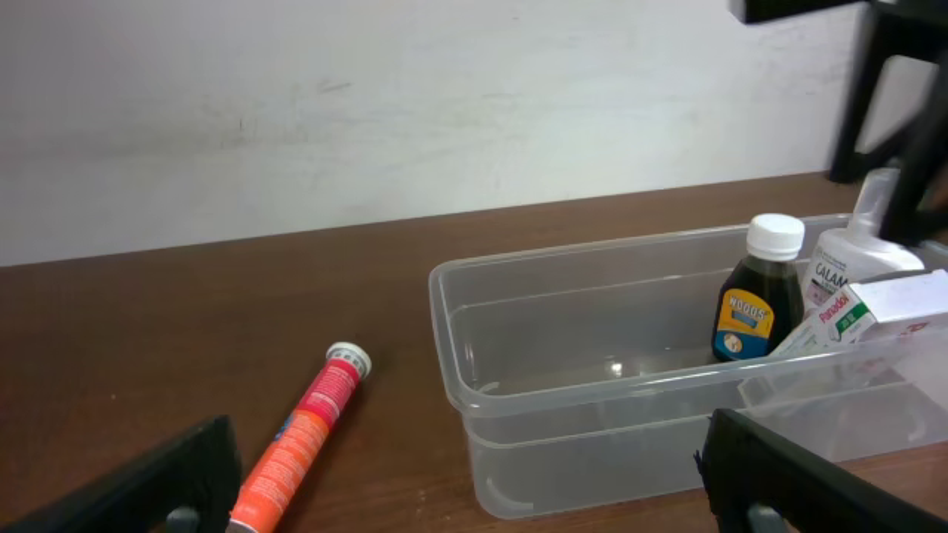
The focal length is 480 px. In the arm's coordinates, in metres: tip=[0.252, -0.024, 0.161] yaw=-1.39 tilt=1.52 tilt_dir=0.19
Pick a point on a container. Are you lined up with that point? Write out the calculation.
Container: pixel (554, 298)
Where the gripper would land if lowered straight down: below the picture
Offset right in the picture ≈ 0.049 m
Offset up in the picture ≈ 0.217 m
Picture right, in the arm's axes = (cos(yaw), sin(yaw)) = (cos(-1.39), sin(-1.39)) = (0.180, -0.984)
Picture up, in the arm's axes = (-sin(yaw), cos(yaw)) = (0.984, 0.180)
Move = offset right × picture right + offset up × picture up = 0.049 × (0.180, -0.984) + 0.217 × (0.984, 0.180) = (0.222, -0.009) m
Goal = tip + move = (0.252, -0.024) + (0.222, -0.009) = (0.474, -0.033) m
Length of the move = √(0.222² + (-0.009)²) = 0.222 m
Lined up (within 0.02 m)? 0.222 ≥ 0.02, so no
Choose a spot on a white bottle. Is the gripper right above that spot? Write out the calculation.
White bottle: pixel (853, 256)
Where the gripper would land if lowered straight down: below the picture
Offset right in the picture ≈ 0.236 m
Offset up in the picture ≈ 0.204 m
Picture right, in the arm's axes = (cos(yaw), sin(yaw)) = (cos(-1.39), sin(-1.39)) = (0.180, -0.984)
Picture up, in the arm's axes = (-sin(yaw), cos(yaw)) = (0.984, 0.180)
Move = offset right × picture right + offset up × picture up = 0.236 × (0.180, -0.984) + 0.204 × (0.984, 0.180) = (0.243, -0.196) m
Goal = tip + move = (0.252, -0.024) + (0.243, -0.196) = (0.495, -0.220) m
Length of the move = √(0.243² + (-0.196)²) = 0.312 m
Lined up (within 0.02 m)? 0.312 ≥ 0.02, so no
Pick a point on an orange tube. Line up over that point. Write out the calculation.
Orange tube: pixel (268, 489)
Where the gripper would land if lowered straight down: below the picture
Offset right in the picture ≈ -0.120 m
Offset up in the picture ≈ 0.100 m
Picture right, in the arm's axes = (cos(yaw), sin(yaw)) = (cos(-1.39), sin(-1.39)) = (0.180, -0.984)
Picture up, in the arm's axes = (-sin(yaw), cos(yaw)) = (0.984, 0.180)
Move = offset right × picture right + offset up × picture up = -0.120 × (0.180, -0.984) + 0.100 × (0.984, 0.180) = (0.077, 0.136) m
Goal = tip + move = (0.252, -0.024) + (0.077, 0.136) = (0.329, 0.112) m
Length of the move = √(0.077² + 0.136²) = 0.156 m
Lined up before moving (within 0.02 m)? 0.156 ≥ 0.02, so no
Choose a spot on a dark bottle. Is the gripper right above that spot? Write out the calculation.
Dark bottle: pixel (759, 316)
Where the gripper would land if lowered straight down: below the picture
Offset right in the picture ≈ 0.182 m
Offset up in the picture ≈ 0.197 m
Picture right, in the arm's axes = (cos(yaw), sin(yaw)) = (cos(-1.39), sin(-1.39)) = (0.180, -0.984)
Picture up, in the arm's axes = (-sin(yaw), cos(yaw)) = (0.984, 0.180)
Move = offset right × picture right + offset up × picture up = 0.182 × (0.180, -0.984) + 0.197 × (0.984, 0.180) = (0.227, -0.144) m
Goal = tip + move = (0.252, -0.024) + (0.227, -0.144) = (0.479, -0.168) m
Length of the move = √(0.227² + (-0.144)²) = 0.269 m
Lined up (within 0.02 m)? 0.269 ≥ 0.02, so no
